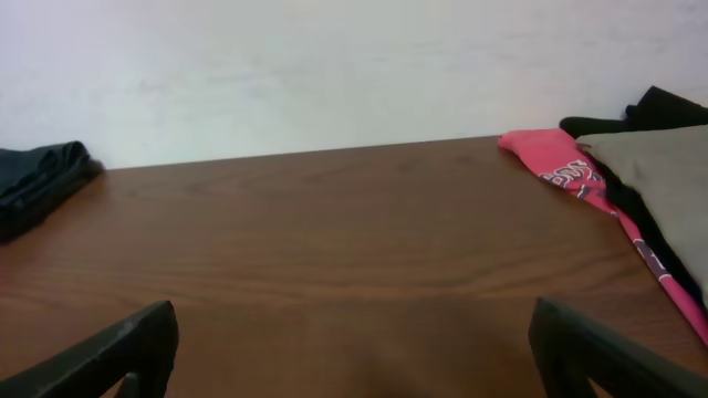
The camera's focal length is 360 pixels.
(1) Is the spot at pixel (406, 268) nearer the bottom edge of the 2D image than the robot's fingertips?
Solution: No.
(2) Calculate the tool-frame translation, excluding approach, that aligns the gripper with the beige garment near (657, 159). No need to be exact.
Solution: Right 13 in, down 2 in.
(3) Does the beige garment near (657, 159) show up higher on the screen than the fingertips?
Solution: Yes.
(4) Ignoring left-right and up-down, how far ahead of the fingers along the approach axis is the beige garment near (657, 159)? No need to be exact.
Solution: 12 in.
